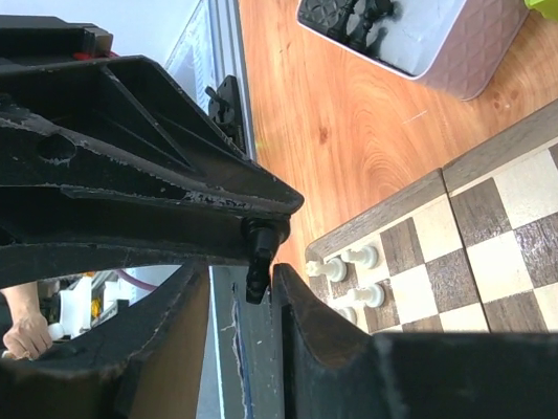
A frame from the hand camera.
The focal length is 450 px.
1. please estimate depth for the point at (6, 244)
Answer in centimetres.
Roughly 11.9cm.
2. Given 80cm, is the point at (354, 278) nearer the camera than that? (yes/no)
Yes.
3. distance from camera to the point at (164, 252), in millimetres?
Roughly 143mm.
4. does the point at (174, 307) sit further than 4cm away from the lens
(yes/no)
Yes.
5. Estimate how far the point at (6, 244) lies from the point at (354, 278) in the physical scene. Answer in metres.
Roughly 0.245m.
